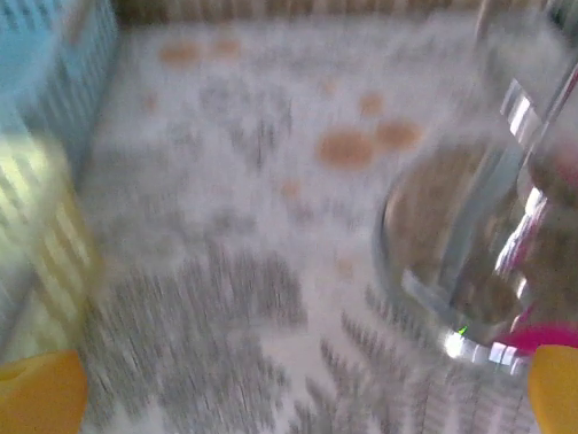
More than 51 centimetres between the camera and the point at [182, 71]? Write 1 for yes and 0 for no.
0
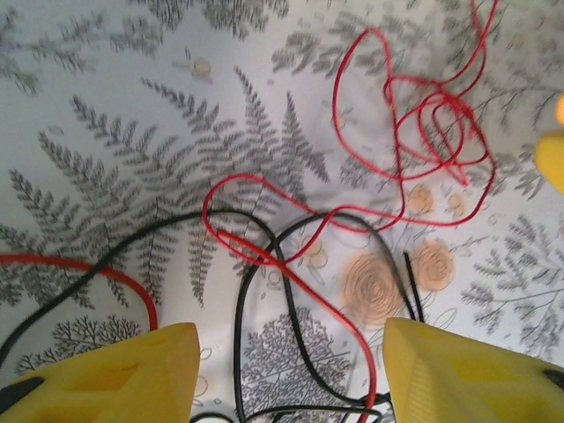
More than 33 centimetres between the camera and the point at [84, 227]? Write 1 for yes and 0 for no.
0
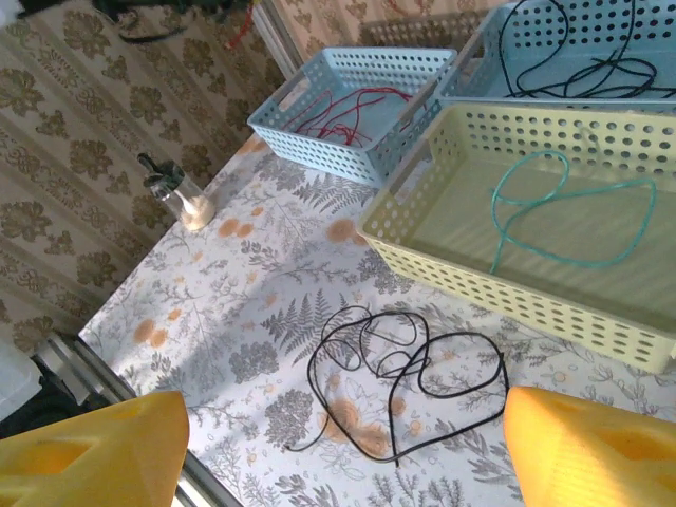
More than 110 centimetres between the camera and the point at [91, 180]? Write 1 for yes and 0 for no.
0
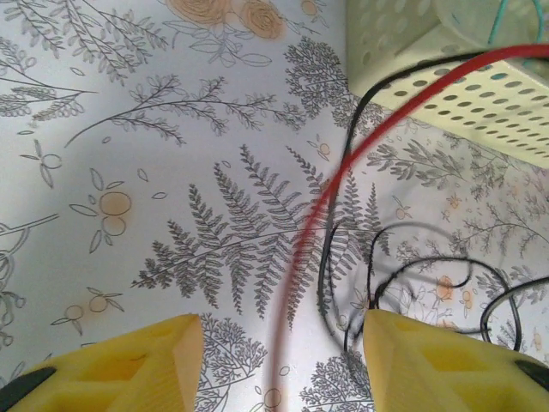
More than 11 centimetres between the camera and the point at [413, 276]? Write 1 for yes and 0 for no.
1
